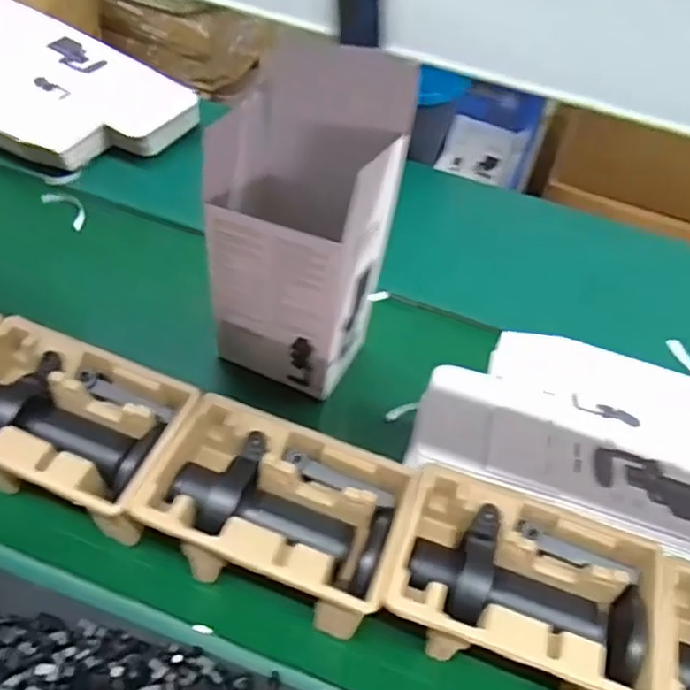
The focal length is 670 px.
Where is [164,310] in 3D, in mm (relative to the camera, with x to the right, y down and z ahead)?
(-402, -78, 1483)

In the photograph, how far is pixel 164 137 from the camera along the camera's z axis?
110.5 cm

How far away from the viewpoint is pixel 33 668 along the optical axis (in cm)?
52.8

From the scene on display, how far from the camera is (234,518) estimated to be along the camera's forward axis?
578mm

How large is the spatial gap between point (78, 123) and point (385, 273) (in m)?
0.540

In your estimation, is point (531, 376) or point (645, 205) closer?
point (531, 376)

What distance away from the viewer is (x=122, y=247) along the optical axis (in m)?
1.371

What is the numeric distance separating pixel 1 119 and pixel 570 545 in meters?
1.014

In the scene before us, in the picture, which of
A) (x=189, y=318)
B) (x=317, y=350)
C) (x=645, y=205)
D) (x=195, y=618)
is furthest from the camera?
(x=645, y=205)

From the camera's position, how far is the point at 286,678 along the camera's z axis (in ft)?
1.912

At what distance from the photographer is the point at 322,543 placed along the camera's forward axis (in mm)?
602

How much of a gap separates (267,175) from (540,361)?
0.384 meters

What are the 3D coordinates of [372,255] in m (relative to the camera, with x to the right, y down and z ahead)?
(0.031, -0.100, 0.744)

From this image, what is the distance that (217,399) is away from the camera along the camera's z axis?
669mm

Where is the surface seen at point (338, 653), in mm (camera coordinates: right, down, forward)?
(-7, 305, 662)

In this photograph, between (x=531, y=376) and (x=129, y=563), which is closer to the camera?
(x=129, y=563)

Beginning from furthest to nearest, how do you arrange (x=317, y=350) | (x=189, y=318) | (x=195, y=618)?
(x=189, y=318), (x=317, y=350), (x=195, y=618)

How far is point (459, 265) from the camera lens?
1.061 meters

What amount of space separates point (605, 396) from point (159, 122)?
0.802m

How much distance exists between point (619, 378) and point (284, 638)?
1.585 ft

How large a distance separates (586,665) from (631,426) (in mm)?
271

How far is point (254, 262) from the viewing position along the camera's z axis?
0.694 meters

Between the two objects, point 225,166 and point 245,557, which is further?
point 225,166
